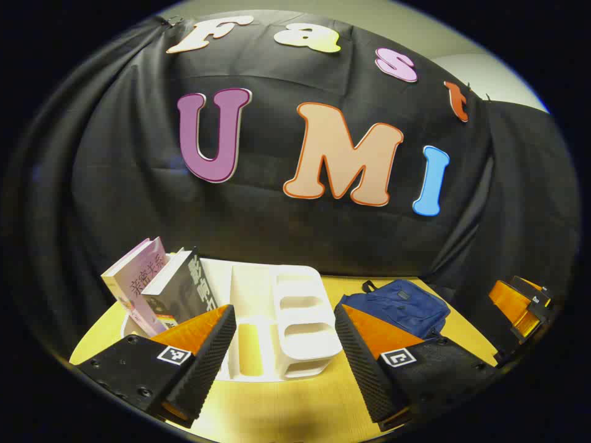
Which one is more in the foreground, the point at x=328, y=95 or the point at x=376, y=232?
the point at x=328, y=95
What depth would a depth sensor at the camera report for the point at x=284, y=298?
31.7 cm
What depth would a depth sensor at the camera report for the white bookshelf at x=276, y=320?
26.8 cm
What distance separates the point at x=167, y=205 from the camera?
53.4 cm
What's the distance between the white bookshelf at x=276, y=320 and the point at x=284, y=298?
5.5 cm
